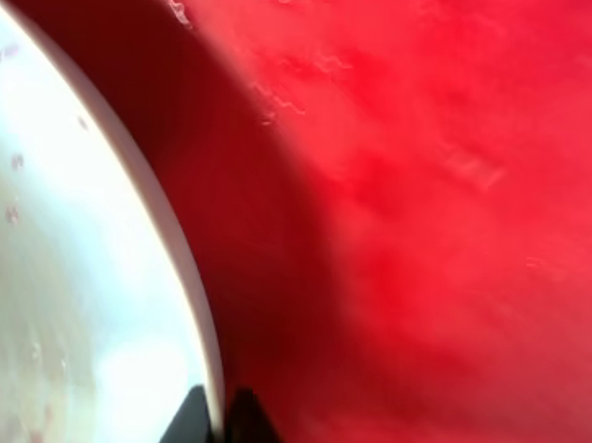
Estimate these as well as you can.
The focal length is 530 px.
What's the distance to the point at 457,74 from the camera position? 8 cm
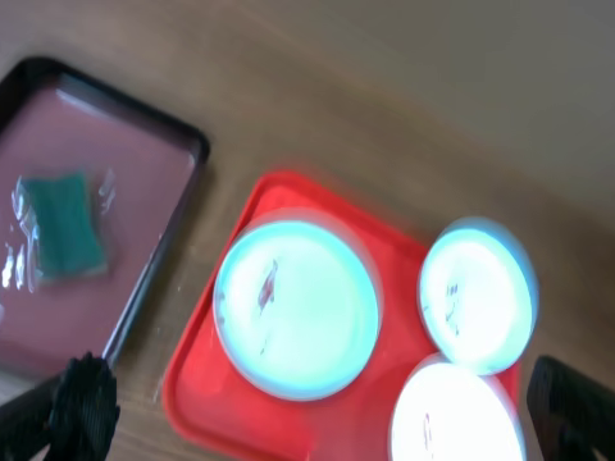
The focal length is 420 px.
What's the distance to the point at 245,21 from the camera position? 55 cm
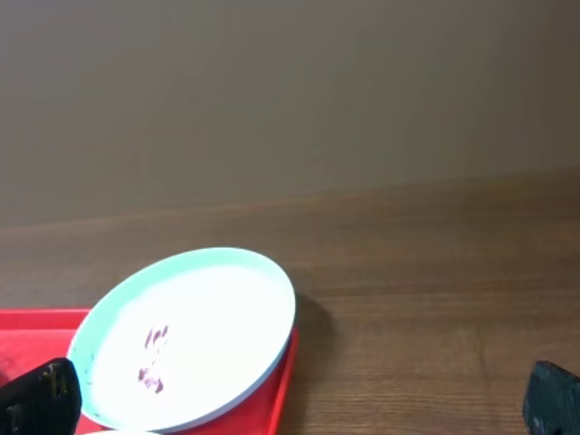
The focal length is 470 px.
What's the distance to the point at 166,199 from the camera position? 66 cm
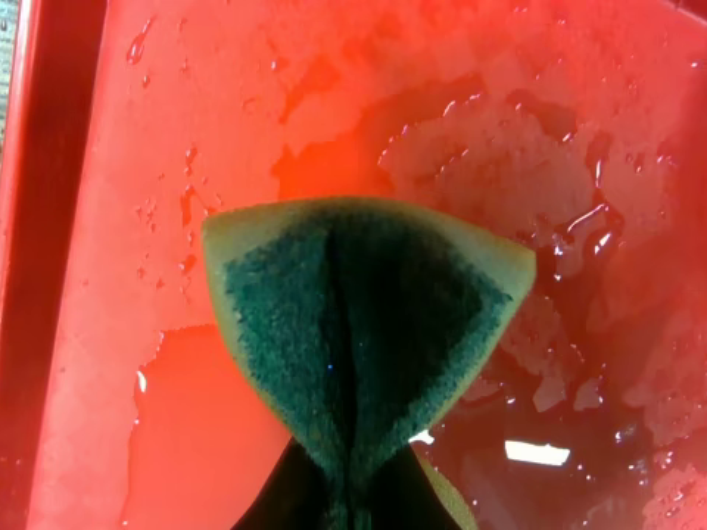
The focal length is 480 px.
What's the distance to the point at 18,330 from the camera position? 13 cm
